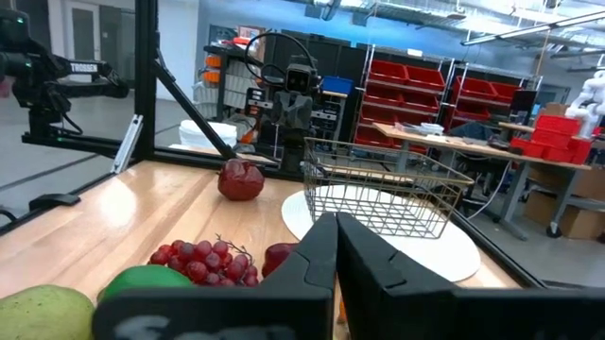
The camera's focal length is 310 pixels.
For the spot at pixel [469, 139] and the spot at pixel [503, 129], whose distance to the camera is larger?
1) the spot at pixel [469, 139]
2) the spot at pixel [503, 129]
2
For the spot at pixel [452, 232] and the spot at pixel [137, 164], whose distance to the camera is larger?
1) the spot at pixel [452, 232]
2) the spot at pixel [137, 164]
2
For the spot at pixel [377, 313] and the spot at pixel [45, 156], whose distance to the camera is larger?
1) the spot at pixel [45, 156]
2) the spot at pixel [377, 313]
1
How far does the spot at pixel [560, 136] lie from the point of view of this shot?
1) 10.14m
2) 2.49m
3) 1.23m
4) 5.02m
2
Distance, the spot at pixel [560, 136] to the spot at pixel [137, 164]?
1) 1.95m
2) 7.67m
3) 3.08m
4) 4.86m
3
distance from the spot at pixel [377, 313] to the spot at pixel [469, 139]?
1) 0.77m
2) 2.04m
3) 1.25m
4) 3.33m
4
